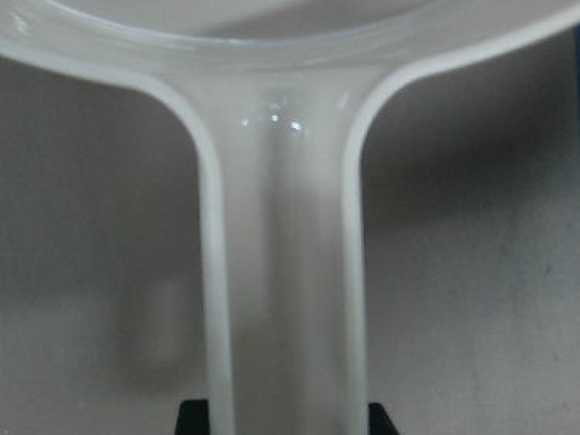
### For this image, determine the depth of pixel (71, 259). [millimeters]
231 millimeters

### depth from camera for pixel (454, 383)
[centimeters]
26.0 centimeters

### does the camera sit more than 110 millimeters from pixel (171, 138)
yes

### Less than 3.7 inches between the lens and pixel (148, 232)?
no

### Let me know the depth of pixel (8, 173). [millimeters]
223 millimeters

